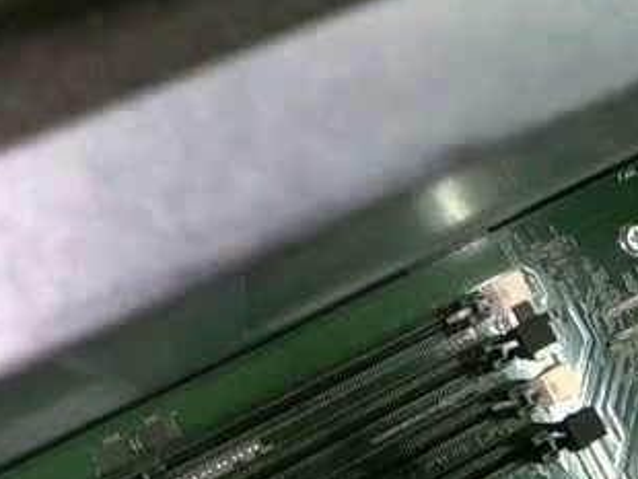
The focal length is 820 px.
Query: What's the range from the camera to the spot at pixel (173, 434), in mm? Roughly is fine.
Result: The depth at the spot at pixel (173, 434) is 167 mm.
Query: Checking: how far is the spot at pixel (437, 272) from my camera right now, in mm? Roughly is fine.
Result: The distance between the lens and the spot at pixel (437, 272) is 178 mm.
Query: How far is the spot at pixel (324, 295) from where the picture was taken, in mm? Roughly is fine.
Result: From where the picture was taken, the spot at pixel (324, 295) is about 170 mm away.
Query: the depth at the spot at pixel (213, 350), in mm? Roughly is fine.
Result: The range from the camera to the spot at pixel (213, 350) is 160 mm.
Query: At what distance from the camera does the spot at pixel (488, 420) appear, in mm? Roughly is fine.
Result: The camera's distance to the spot at pixel (488, 420) comes out to 172 mm.
